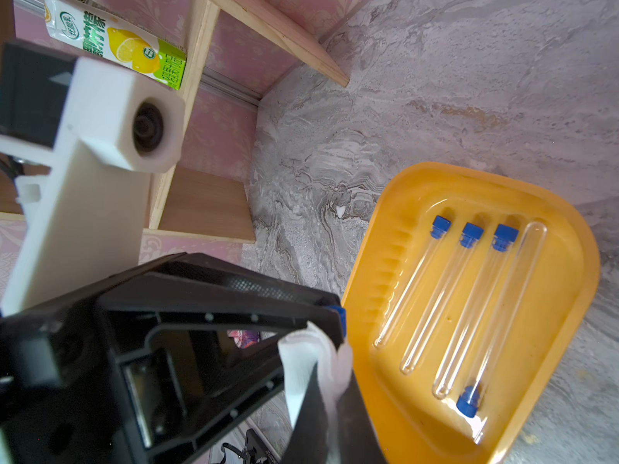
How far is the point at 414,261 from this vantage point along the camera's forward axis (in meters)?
0.279

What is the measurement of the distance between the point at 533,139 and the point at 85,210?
0.977 ft

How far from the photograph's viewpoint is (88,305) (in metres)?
0.086

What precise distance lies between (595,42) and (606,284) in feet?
0.555

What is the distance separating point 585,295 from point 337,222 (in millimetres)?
294

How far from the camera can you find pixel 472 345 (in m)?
0.224

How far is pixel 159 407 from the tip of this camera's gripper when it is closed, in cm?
6.1

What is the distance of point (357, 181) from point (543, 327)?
0.257 meters

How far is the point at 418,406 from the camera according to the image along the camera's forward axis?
0.259 meters

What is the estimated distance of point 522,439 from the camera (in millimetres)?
193

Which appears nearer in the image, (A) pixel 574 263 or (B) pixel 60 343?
(B) pixel 60 343

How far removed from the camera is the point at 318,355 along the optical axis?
93mm

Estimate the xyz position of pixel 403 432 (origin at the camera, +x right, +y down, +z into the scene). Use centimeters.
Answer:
(9.3, 18.2, 25.1)

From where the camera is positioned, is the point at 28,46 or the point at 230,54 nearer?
the point at 28,46

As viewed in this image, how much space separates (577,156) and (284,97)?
551 millimetres

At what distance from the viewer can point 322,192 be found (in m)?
0.442

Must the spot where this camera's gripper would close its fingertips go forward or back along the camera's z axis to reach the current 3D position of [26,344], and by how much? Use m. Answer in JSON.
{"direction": "back", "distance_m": 0.020}

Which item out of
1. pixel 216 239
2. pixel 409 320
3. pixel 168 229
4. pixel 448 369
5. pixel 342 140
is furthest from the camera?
pixel 216 239

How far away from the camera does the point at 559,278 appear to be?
0.180 meters

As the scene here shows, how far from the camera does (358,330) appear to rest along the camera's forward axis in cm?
30.0

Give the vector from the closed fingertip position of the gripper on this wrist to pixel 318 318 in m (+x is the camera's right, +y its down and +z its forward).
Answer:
(-0.004, -0.019, 0.003)

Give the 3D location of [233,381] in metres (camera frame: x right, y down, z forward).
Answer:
(-0.030, 0.057, 0.110)

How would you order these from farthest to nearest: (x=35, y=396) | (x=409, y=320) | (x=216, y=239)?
(x=216, y=239), (x=409, y=320), (x=35, y=396)

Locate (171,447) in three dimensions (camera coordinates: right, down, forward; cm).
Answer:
(-4.7, 6.9, 9.4)

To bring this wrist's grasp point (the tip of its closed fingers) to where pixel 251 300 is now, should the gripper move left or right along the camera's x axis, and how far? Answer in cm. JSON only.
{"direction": "left", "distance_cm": 2.9}

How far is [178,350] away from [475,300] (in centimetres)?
23.4
